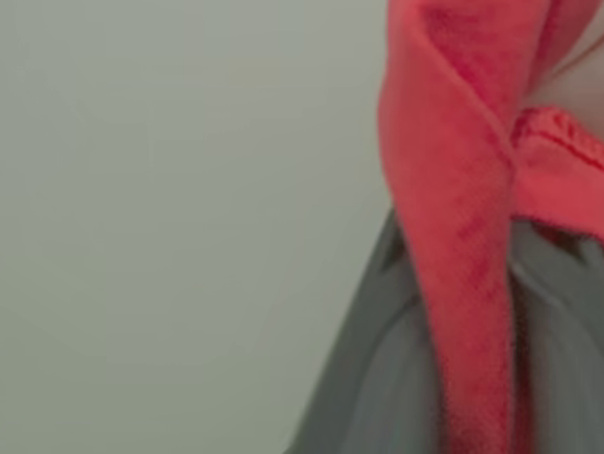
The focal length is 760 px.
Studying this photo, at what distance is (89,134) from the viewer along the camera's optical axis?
601 millimetres

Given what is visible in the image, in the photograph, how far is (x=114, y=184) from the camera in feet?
2.045

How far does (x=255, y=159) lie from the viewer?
67.2 centimetres

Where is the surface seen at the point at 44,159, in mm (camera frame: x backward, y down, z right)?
(-594, -51, -176)

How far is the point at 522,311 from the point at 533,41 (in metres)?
0.030

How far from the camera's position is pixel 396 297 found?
75 millimetres

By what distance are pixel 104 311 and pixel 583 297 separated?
0.614m

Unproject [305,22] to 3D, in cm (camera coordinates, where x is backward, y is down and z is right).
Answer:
(-64.6, -17.2, 0.1)

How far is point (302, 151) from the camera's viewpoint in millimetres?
689

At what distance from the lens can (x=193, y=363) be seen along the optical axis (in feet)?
2.336

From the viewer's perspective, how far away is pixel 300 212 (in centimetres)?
71.1

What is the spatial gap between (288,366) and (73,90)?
324mm

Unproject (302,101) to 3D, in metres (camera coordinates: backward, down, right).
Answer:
(-0.672, -0.108, 0.000)

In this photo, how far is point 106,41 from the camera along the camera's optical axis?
582mm

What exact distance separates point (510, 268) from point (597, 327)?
0.036 ft

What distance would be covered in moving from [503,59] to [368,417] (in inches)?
1.50

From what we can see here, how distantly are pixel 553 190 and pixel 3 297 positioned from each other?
1.919ft

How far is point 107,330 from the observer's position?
26.14 inches
